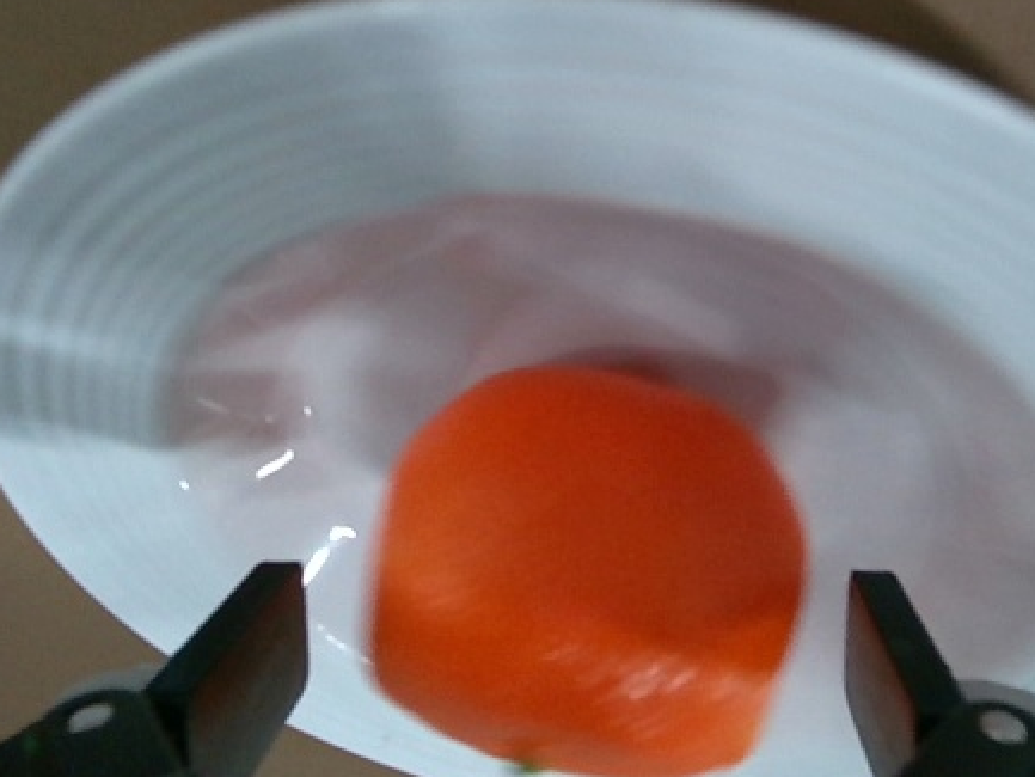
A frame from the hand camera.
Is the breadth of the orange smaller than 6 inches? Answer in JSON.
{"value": true}

